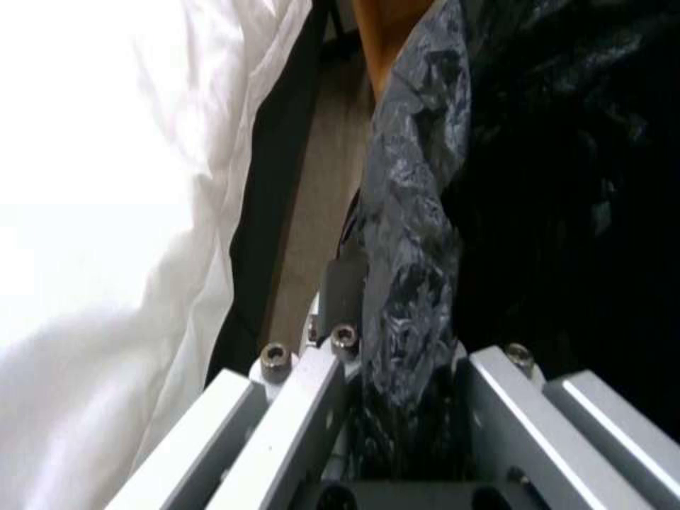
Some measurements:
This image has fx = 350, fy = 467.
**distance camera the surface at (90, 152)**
Approximately 20.3 centimetres.

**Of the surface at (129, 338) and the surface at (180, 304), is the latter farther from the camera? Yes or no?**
Yes.

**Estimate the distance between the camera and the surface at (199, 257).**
Close to 27.5 centimetres.

